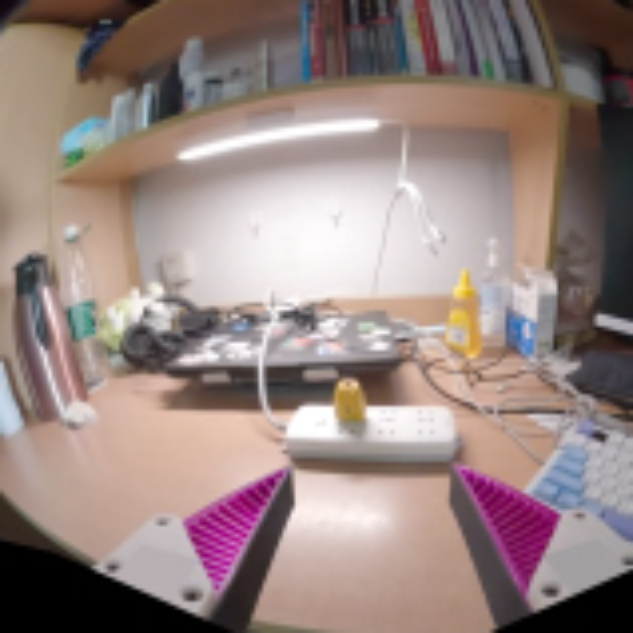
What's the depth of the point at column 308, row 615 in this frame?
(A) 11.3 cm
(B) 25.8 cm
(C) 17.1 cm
(C) 17.1 cm
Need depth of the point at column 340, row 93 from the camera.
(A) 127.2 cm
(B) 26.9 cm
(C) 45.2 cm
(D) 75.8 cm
(C) 45.2 cm
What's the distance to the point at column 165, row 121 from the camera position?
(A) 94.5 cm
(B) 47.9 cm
(B) 47.9 cm
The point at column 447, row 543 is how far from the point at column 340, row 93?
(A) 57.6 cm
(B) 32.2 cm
(A) 57.6 cm
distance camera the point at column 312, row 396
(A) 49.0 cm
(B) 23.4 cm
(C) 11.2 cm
(A) 49.0 cm
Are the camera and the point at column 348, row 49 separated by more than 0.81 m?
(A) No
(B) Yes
(A) No
